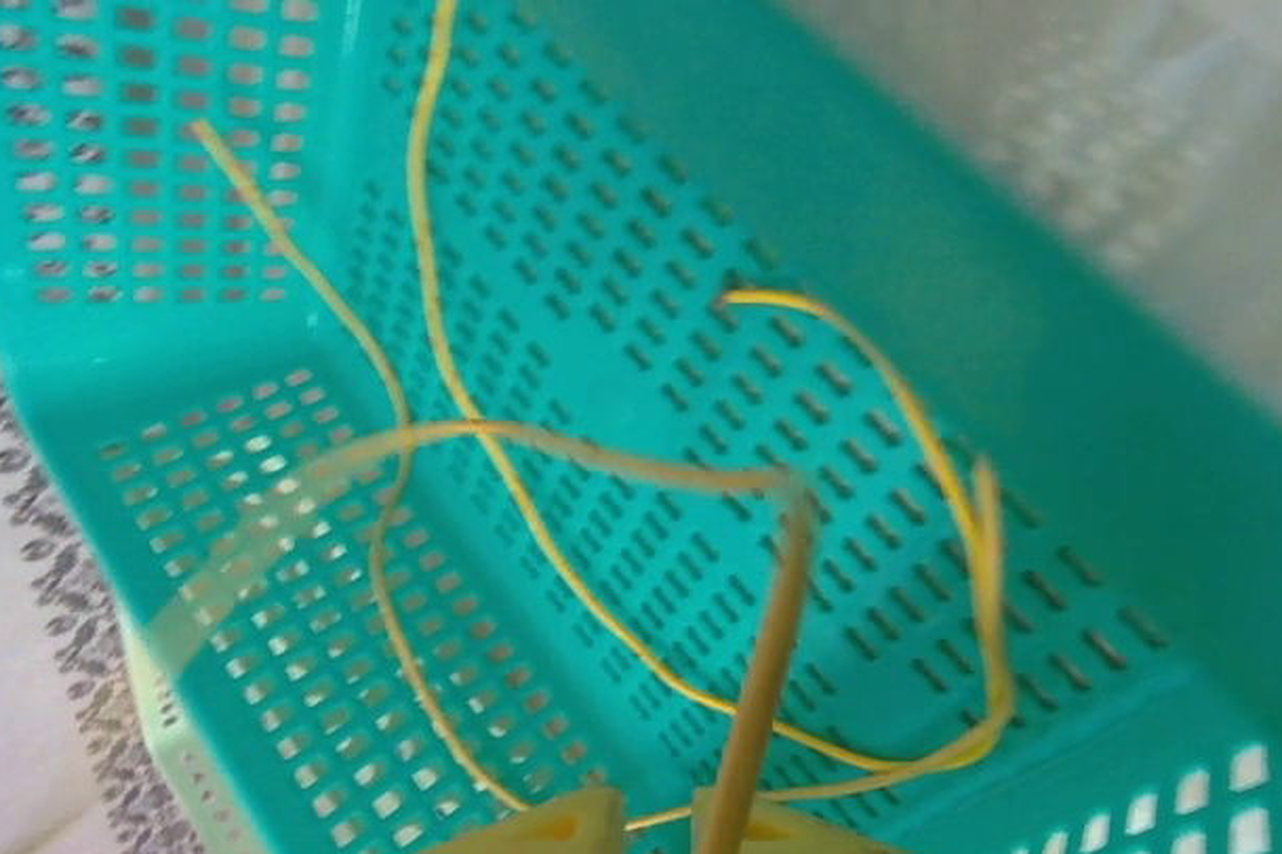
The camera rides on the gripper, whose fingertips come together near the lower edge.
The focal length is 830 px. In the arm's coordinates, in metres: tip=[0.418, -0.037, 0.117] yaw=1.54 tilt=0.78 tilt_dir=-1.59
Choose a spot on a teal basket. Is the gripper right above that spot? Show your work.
Teal basket: pixel (1160, 634)
Spot straight below the gripper: (1024, 533)
Offset right in the picture: about 0.026 m
Offset up in the picture: about -0.012 m
Picture right, in the arm's axes = (cos(yaw), sin(yaw)) = (cos(1.54), sin(1.54)) = (0.031, 1.000)
Picture up, in the arm's axes = (-sin(yaw), cos(yaw)) = (-1.000, 0.031)
Move = offset right * picture right + offset up * picture up = 0.026 * (0.031, 1.000) + (-0.012) * (-1.000, 0.031) = (0.013, 0.026) m
Goal = tip + move = (0.418, -0.037) + (0.013, 0.026) = (0.431, -0.011) m
Length of the move = sqrt(0.013^2 + 0.026^2) = 0.029 m
Lined up (within 0.02 m)? 0.029 >= 0.02, so no
